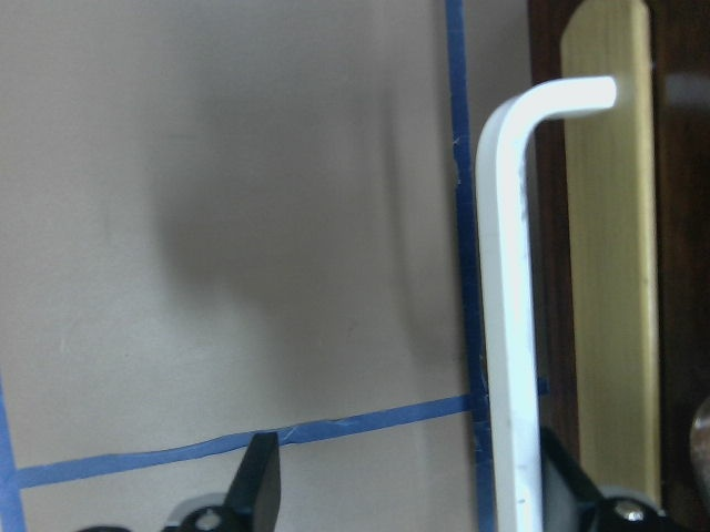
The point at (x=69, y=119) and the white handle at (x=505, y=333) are 0.21 m apart.
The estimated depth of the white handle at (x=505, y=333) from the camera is 0.14 m.
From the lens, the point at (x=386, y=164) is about 0.27 m away.
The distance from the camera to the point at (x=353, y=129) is 0.27 m.
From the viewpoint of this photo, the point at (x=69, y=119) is 0.23 m away.
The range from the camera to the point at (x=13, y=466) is 0.24 m.
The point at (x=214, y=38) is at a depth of 0.25 m.
